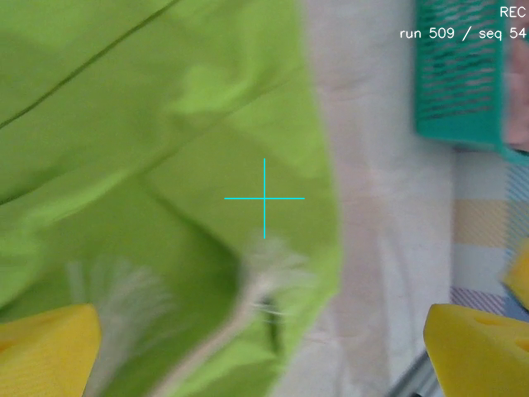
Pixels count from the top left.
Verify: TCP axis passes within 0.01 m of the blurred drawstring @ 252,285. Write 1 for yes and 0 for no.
0

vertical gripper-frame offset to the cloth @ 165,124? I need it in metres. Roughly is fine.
0.04 up

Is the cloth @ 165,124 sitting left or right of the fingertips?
left

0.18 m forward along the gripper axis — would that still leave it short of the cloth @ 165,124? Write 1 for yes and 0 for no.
0

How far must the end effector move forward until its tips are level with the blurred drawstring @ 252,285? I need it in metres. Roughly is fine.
0.04

